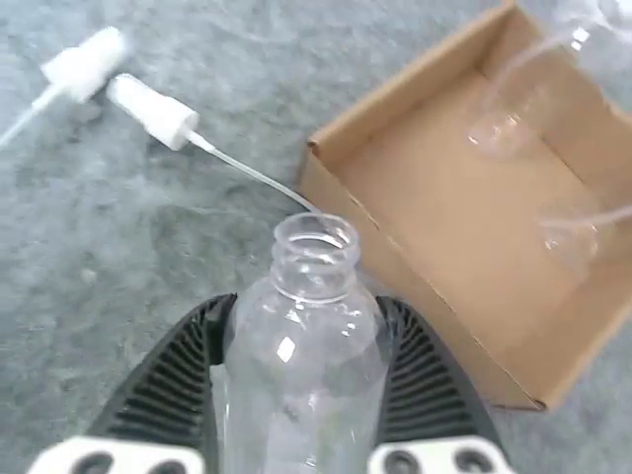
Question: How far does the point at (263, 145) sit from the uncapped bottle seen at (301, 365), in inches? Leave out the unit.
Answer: 7.6

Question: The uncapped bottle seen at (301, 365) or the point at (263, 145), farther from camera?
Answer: point at (263, 145)

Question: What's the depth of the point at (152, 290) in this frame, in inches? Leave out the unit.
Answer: 9.4

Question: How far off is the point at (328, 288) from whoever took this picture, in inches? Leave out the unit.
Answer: 4.7

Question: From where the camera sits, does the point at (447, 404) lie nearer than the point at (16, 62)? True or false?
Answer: true

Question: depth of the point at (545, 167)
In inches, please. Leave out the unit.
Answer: 13.8

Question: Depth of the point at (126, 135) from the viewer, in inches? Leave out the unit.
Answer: 10.3

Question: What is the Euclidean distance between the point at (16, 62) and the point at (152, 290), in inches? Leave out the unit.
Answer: 6.4

